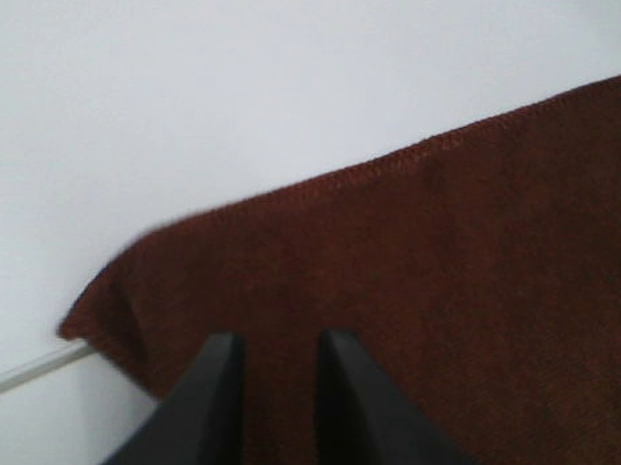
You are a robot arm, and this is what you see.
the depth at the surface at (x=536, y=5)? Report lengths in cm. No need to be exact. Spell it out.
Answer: twenty-six centimetres
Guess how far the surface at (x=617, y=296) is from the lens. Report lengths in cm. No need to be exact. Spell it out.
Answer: nineteen centimetres
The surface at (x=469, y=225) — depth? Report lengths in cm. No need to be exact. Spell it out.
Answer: twenty centimetres
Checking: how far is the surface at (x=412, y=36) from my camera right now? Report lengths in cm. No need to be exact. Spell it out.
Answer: twenty-five centimetres
